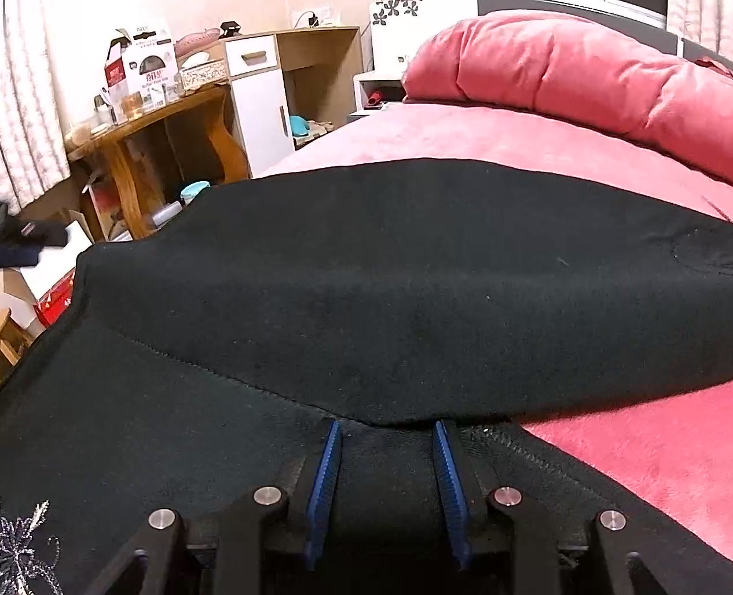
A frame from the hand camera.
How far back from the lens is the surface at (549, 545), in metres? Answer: 0.052 m
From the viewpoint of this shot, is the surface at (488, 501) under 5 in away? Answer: Yes
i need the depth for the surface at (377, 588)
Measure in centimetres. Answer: 8.0 cm
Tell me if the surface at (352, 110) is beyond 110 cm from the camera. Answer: Yes
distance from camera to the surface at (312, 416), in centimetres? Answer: 11.9 cm
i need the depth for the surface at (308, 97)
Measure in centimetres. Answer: 197.8 cm
